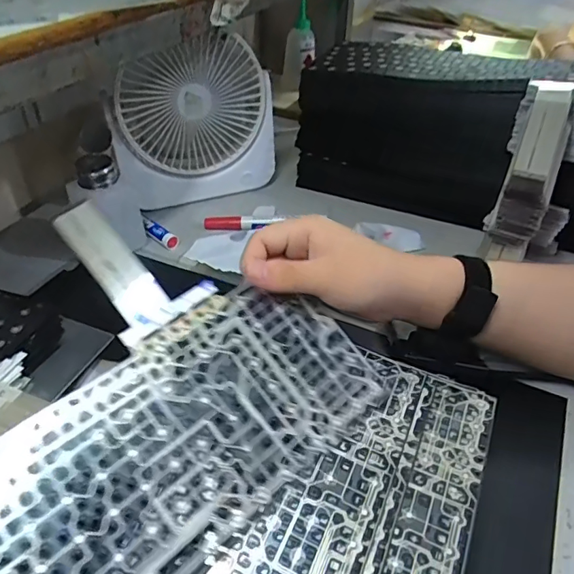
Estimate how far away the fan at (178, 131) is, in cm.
54.3
